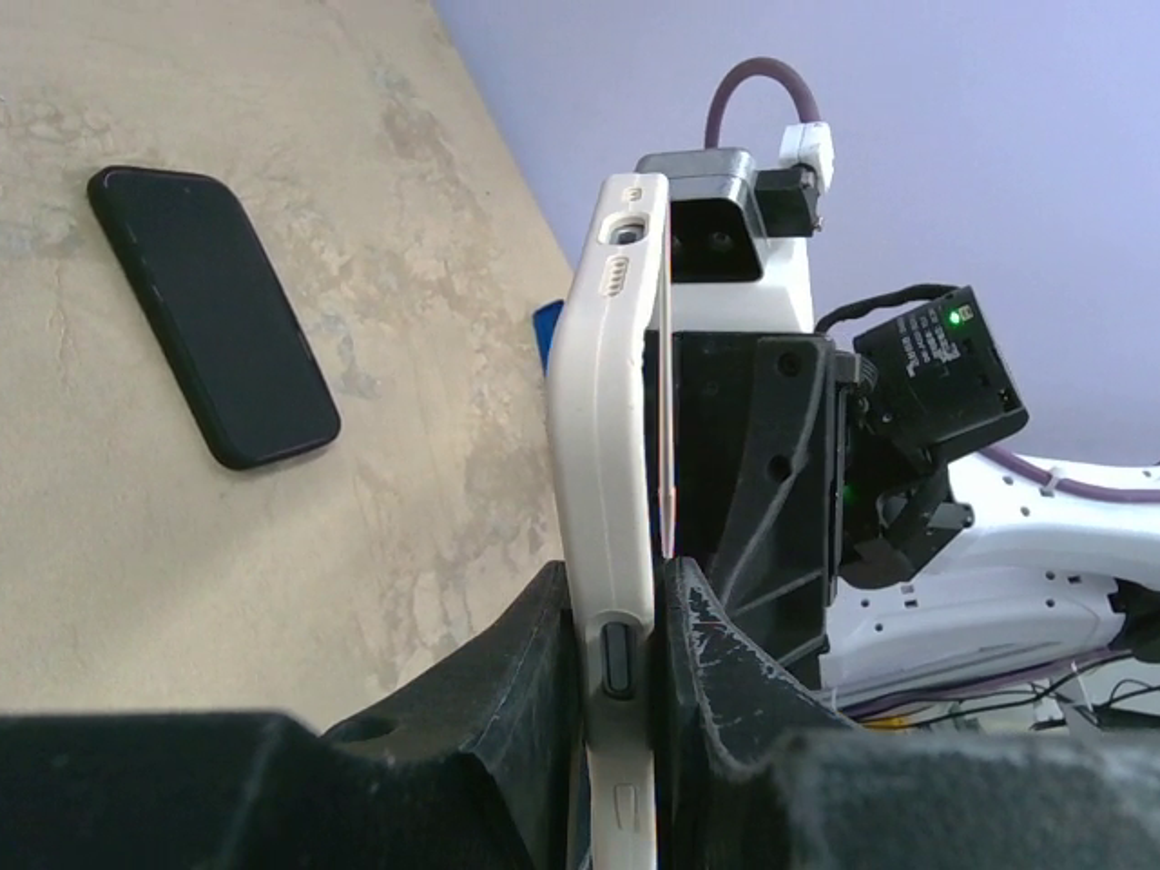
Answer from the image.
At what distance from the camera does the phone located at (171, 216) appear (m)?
The phone located at (171, 216) sits about 0.372 m away.
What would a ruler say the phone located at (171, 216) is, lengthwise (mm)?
Best guess, 152 mm.
